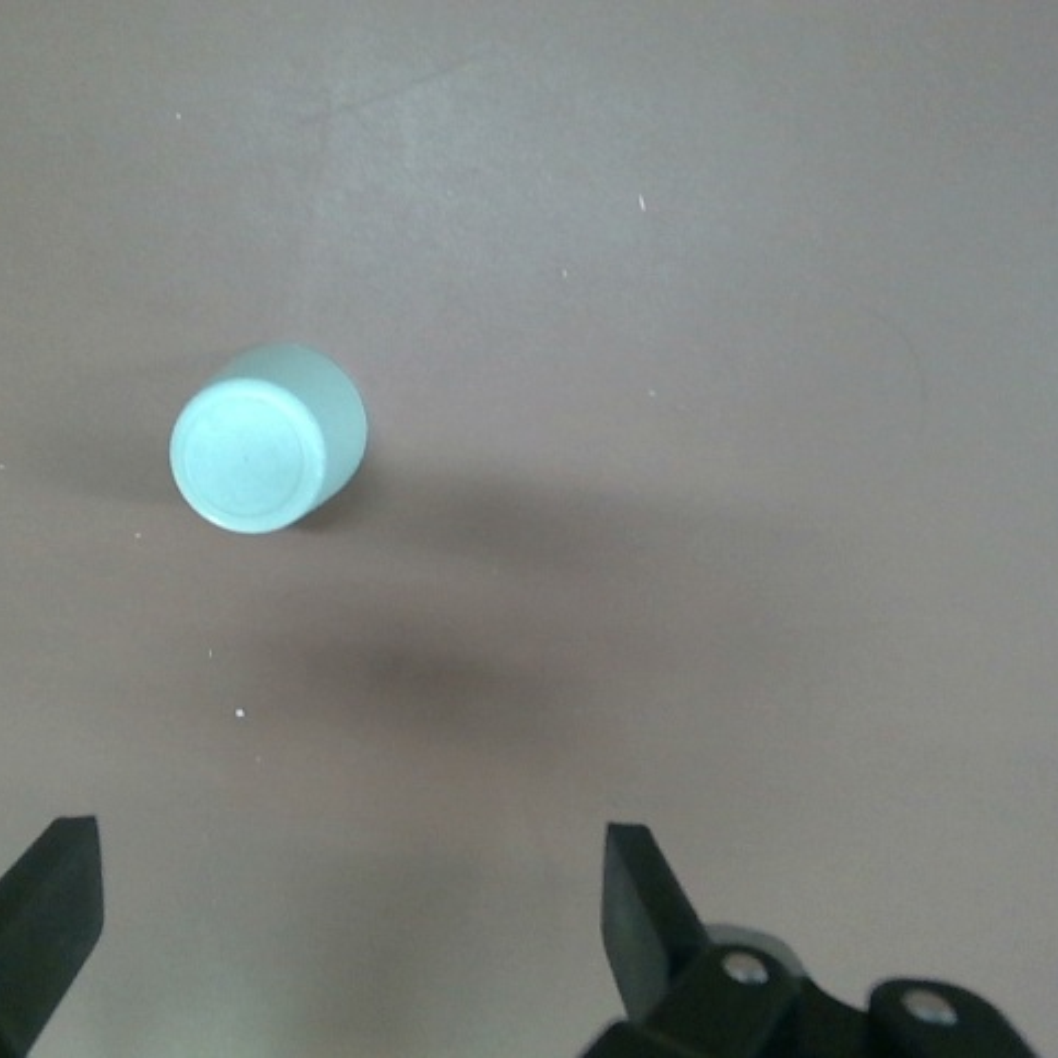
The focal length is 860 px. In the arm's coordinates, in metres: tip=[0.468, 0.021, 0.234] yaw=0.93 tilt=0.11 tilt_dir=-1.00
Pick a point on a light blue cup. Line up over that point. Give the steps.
Light blue cup: at (272, 435)
Spot straight below the gripper: (409, 548)
Gap right in the picture ≈ -0.045 m
Gap up in the picture ≈ 0.062 m
Picture right, in the arm's axes = (cos(yaw), sin(yaw)) = (cos(0.93), sin(0.93)) = (0.598, 0.802)
Picture up, in the arm's axes = (-sin(yaw), cos(yaw)) = (-0.802, 0.598)
Move = gap right × picture right + gap up × picture up = -0.045 × (0.598, 0.802) + 0.062 × (-0.802, 0.598) = (-0.077, 0.001) m
New position = tip + move = (0.468, 0.021) + (-0.077, 0.001) = (0.391, 0.022) m
Distance to move = √((-0.077)² + 0.001²) = 0.077 m
Already lined up (within 0.02 m)? 0.077 ≥ 0.02, so no
